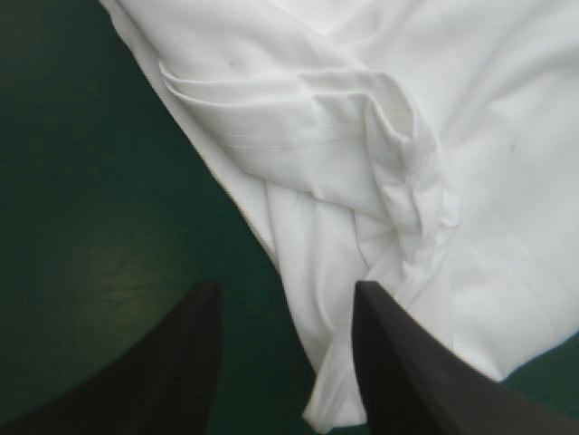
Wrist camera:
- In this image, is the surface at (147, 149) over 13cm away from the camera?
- Yes.
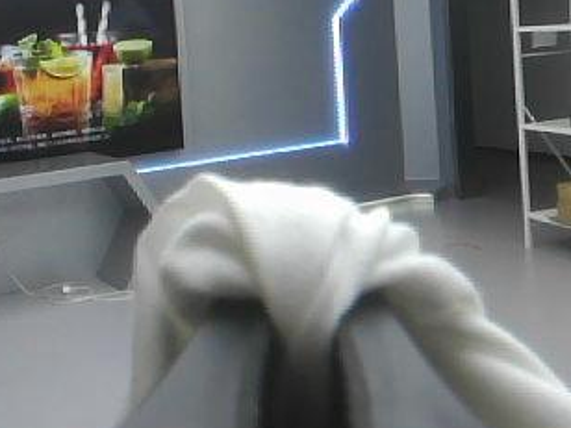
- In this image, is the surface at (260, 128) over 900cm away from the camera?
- No.
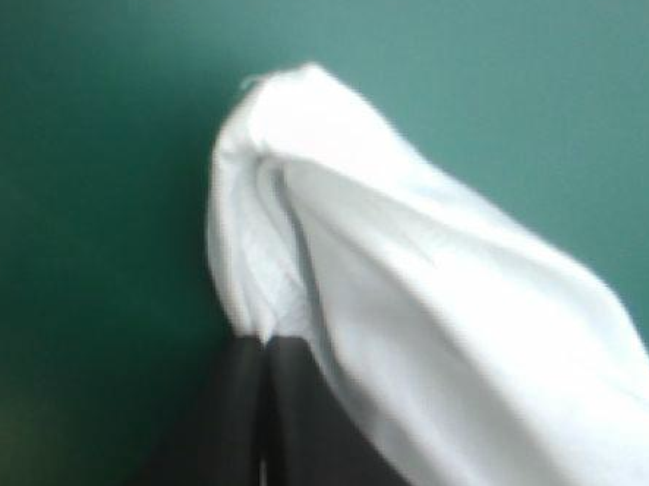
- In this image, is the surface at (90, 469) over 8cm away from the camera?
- Yes.
